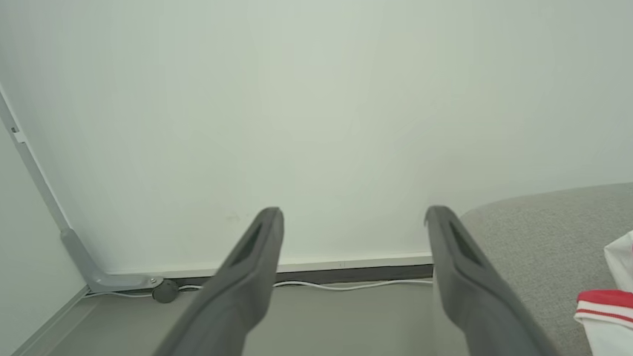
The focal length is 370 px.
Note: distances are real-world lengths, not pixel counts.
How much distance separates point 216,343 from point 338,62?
64.2 centimetres

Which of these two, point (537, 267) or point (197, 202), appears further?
point (197, 202)

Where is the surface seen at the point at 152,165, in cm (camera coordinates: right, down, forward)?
(-35.6, -2.6, 82.6)

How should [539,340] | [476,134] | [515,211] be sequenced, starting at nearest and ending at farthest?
[539,340] < [515,211] < [476,134]

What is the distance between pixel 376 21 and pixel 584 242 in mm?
464

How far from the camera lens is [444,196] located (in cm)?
73.3

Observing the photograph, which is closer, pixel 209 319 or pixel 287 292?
pixel 209 319

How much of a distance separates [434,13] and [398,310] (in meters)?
0.569

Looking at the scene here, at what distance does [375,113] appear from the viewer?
688 millimetres

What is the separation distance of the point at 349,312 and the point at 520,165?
1.505ft

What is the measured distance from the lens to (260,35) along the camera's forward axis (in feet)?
2.187

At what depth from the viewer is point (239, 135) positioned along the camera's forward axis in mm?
760

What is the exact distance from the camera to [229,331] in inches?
2.88

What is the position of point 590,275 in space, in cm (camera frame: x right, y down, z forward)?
(23.3, 8.3, 29.1)

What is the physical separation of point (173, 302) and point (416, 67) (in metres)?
0.789

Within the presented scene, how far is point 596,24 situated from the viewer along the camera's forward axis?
55.6 cm

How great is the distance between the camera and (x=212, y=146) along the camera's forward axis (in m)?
0.781

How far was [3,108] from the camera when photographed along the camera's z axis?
793 mm

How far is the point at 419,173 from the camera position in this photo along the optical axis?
0.724 metres

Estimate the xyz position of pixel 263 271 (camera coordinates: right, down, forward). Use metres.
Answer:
(-0.012, 0.022, 0.088)

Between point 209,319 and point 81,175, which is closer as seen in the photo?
point 209,319

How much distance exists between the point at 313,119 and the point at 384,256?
35.1cm

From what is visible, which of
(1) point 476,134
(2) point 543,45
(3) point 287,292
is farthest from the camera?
(3) point 287,292
